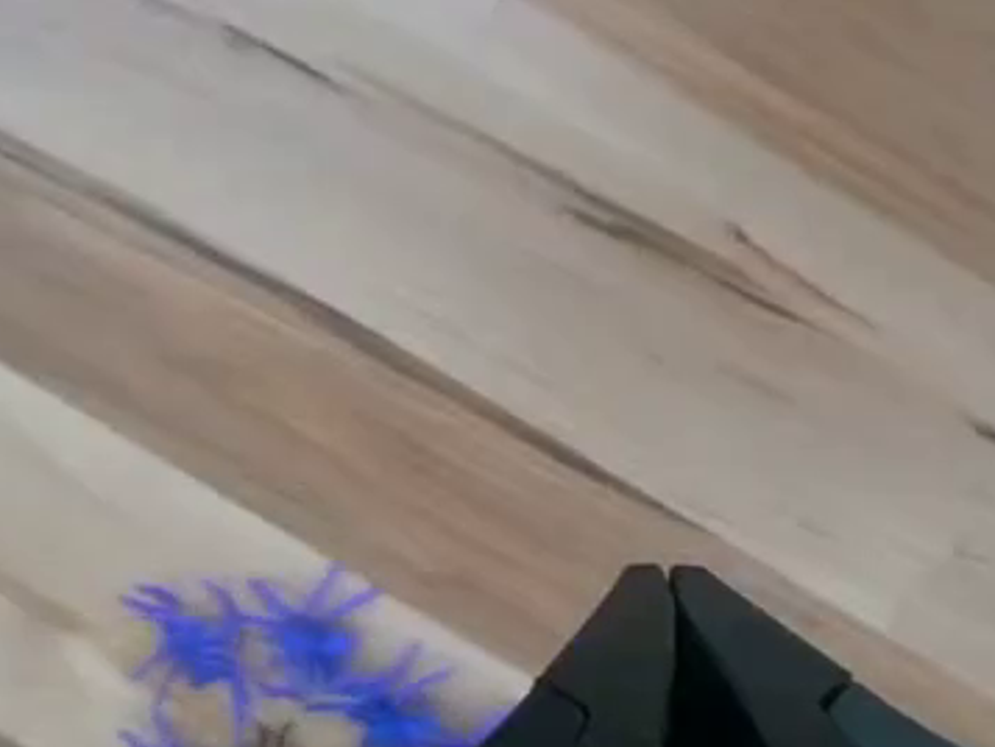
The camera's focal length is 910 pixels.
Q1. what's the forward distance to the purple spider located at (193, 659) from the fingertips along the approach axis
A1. It's 5.7 centimetres.

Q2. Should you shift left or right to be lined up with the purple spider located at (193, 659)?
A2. Left, as far as I can tell.

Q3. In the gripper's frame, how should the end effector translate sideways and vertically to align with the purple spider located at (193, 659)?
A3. The gripper should go 9.0 centimetres to the left and 4.7 centimetres down.

